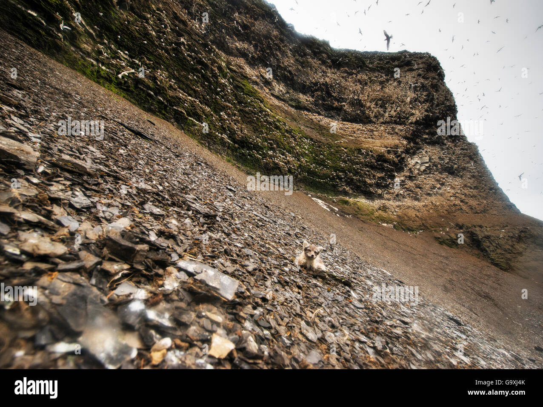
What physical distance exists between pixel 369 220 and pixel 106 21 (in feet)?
113

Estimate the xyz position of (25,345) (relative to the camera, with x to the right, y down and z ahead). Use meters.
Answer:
(-1.72, 0.99, 1.29)

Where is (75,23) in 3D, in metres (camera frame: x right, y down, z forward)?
(-15.15, -13.91, 14.44)

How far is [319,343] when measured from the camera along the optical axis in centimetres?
322

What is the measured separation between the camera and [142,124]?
12122mm

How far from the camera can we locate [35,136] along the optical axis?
4.15 meters

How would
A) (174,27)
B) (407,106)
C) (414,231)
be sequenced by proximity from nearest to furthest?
(174,27), (414,231), (407,106)

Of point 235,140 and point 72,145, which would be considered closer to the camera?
point 72,145

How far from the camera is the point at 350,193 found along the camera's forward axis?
2832 cm

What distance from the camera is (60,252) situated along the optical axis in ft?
6.85

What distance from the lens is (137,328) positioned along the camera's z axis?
6.05 feet

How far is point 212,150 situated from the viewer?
20979 millimetres

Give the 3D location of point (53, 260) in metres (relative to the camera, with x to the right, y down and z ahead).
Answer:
(-2.31, 0.61, 1.97)

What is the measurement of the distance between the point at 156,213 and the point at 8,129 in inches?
135

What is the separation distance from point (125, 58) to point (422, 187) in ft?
130

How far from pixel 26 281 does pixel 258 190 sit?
15564 mm

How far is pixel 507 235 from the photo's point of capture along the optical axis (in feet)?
77.2

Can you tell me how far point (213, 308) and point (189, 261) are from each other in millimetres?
946

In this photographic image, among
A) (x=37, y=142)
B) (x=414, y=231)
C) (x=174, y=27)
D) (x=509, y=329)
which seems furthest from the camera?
(x=414, y=231)

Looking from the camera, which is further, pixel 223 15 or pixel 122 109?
pixel 223 15

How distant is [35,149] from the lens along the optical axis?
3.65 m

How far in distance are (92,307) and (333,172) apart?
29.7m

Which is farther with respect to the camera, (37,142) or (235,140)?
(235,140)
